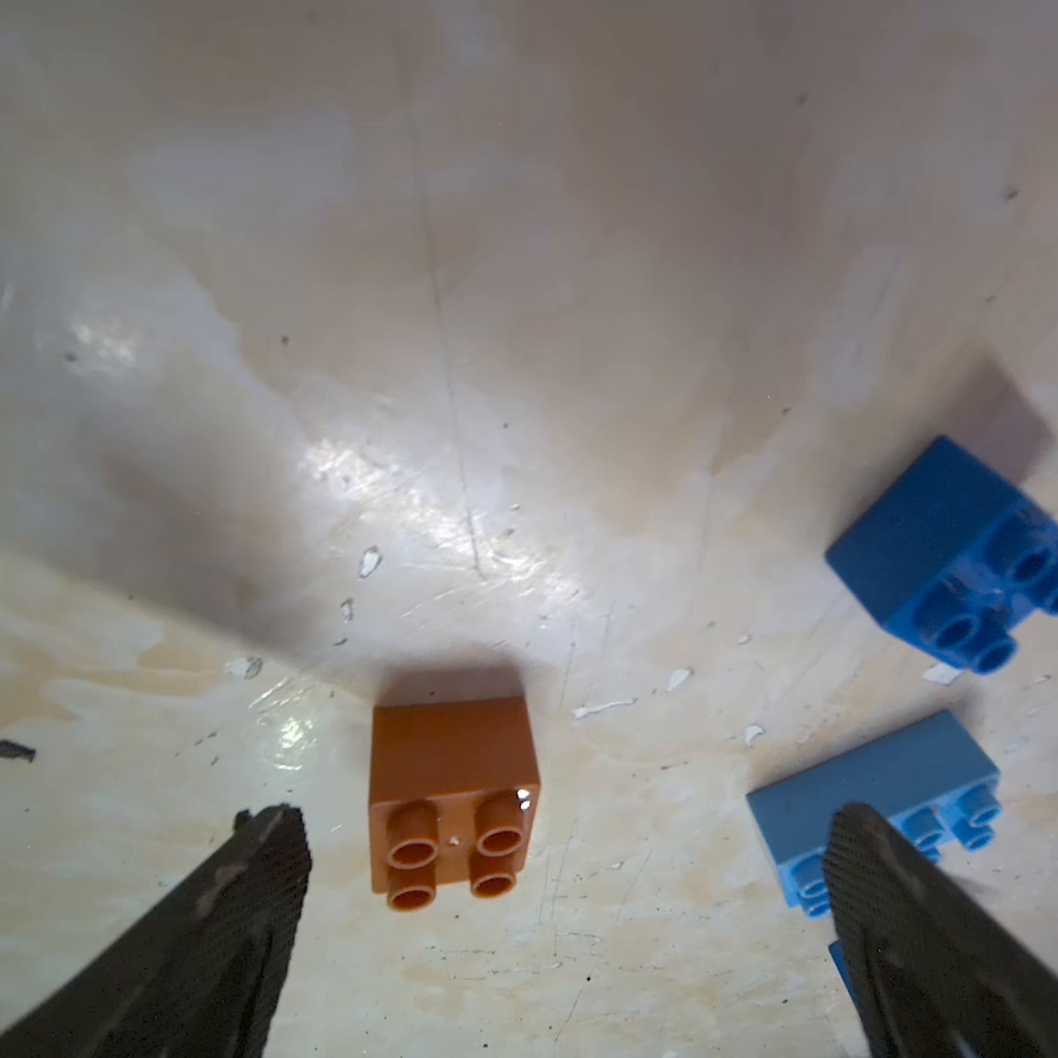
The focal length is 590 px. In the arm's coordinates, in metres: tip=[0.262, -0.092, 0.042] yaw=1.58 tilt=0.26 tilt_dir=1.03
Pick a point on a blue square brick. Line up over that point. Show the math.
Blue square brick: at (954, 556)
Spot straight below the gripper: (521, 671)
Error right in the image ≈ 0.073 m
Error up in the image ≈ 0.030 m
Image right, in the arm's axes = (cos(yaw), sin(yaw)) = (cos(1.58), sin(1.58)) = (-0.009, 1.000)
Image up, in the arm's axes = (-sin(yaw), cos(yaw)) = (-1.000, -0.009)
Move = error right × image right + error up × image up = 0.073 × (-0.009, 1.000) + 0.030 × (-1.000, -0.009) = (-0.031, 0.073) m
New position = tip + move = (0.262, -0.092) + (-0.031, 0.073) = (0.231, -0.019) m
Distance to move = √((-0.031)² + 0.073²) = 0.079 m
Lined up before the move (within 0.02 m)? 0.079 ≥ 0.02, so no
